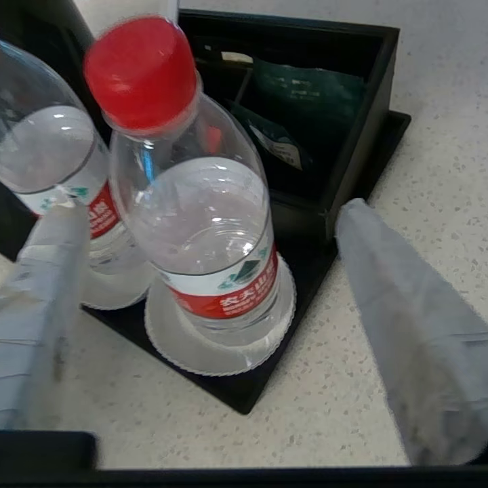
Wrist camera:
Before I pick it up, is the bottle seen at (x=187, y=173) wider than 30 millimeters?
yes

